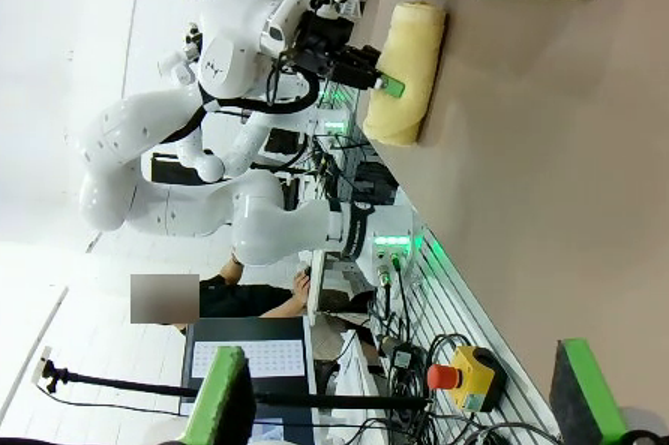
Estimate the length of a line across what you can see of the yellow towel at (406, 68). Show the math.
Actual size ≈ 21.7 cm
Opposite edges: (389, 144), (423, 1)
Size in the image = sqrt((423 - 389)^2 + (144 - 1)^2) = 147 px
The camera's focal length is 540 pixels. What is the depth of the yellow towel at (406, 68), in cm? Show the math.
Distance from the camera = focal length * actual size / size in the image = 540 * 21.7 / 147 = 79.7 cm
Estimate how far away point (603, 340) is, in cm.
36.8
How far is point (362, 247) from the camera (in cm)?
119.5
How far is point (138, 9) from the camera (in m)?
3.917
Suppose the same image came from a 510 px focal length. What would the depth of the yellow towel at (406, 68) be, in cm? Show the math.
Distance from the camera = focal length * actual size / size in the image = 510 * 21.7 / 147 = 75.3 cm
